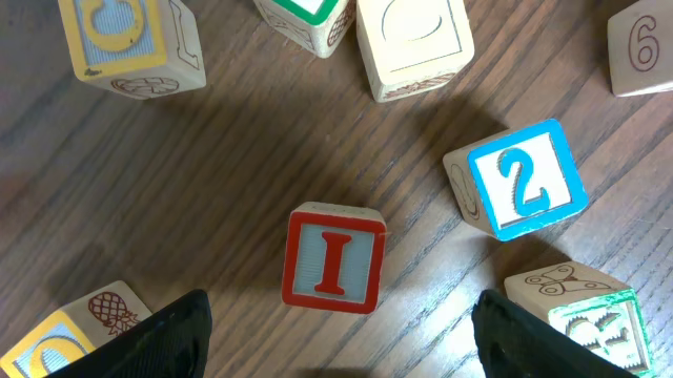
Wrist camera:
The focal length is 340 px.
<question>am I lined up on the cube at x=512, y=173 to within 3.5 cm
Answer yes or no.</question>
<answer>No.</answer>
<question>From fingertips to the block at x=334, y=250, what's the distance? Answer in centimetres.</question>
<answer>1.8 cm.</answer>
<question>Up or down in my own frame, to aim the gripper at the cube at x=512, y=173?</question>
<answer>Up.</answer>
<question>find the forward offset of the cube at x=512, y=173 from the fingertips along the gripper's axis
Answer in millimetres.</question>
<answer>24 mm.</answer>
